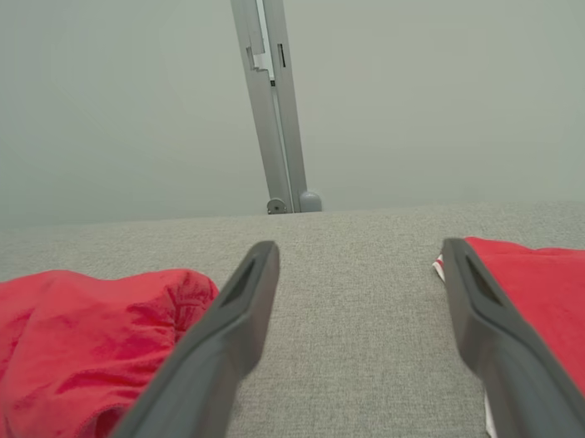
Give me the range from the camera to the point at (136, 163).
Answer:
68.7 centimeters
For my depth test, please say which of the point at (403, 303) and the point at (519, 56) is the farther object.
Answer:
The point at (519, 56)
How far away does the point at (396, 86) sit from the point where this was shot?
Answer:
54.7 centimeters
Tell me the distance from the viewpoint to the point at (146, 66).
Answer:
60.2 centimeters
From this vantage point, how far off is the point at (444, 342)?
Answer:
25.2 centimeters
